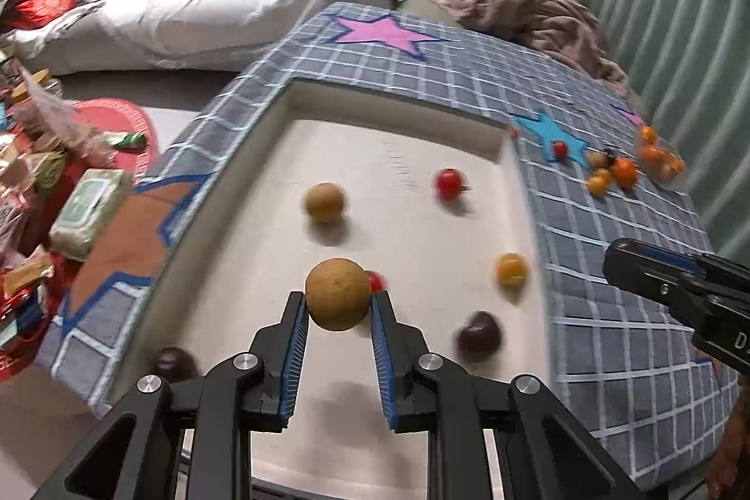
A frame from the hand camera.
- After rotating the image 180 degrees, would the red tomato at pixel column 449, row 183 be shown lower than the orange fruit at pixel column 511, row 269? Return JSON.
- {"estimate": "yes"}
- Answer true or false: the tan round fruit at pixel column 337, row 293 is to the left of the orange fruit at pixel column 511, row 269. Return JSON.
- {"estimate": "true"}
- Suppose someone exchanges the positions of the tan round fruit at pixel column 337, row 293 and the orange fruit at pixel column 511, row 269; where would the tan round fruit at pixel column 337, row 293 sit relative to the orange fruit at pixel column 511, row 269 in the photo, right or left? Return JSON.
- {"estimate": "right"}
